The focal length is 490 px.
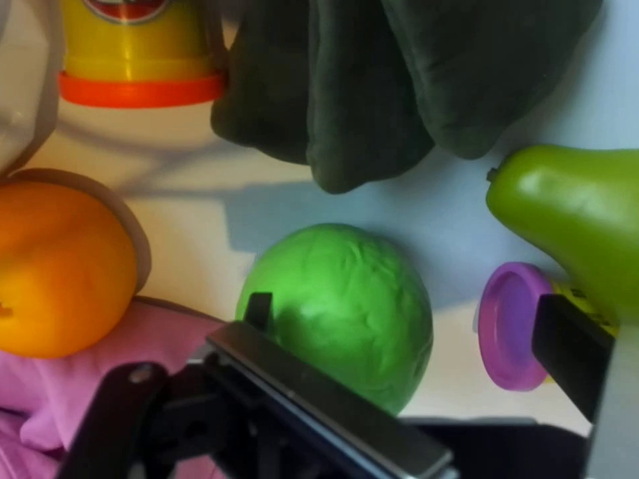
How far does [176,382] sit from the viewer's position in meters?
0.107

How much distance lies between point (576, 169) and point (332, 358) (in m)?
0.101

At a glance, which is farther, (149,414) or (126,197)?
(126,197)

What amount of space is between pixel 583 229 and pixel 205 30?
135 mm

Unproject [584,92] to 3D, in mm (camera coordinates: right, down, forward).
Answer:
(92, -51, 171)

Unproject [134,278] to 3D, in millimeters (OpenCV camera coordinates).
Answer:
(-83, 17, 218)

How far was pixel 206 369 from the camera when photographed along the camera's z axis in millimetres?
109

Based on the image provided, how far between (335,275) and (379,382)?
0.036 meters

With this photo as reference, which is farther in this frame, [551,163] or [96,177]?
[96,177]

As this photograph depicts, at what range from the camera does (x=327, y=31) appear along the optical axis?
0.137m

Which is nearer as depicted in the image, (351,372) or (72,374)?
(351,372)

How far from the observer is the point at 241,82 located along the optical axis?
0.553 ft

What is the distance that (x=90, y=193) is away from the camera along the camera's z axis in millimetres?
220

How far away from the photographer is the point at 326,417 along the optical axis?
84 millimetres

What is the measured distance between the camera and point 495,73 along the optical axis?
145mm

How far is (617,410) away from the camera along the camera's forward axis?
90 millimetres

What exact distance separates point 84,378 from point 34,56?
0.451 feet

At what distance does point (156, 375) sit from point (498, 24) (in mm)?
127

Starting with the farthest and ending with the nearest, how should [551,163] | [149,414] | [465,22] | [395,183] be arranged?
[395,183]
[551,163]
[465,22]
[149,414]

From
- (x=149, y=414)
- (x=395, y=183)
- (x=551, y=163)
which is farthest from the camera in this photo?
(x=395, y=183)

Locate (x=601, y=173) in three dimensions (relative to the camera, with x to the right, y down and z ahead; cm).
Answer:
(9.0, -2.1, 15.8)

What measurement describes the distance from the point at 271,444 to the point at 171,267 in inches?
6.31

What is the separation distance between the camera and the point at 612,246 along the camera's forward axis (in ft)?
0.505
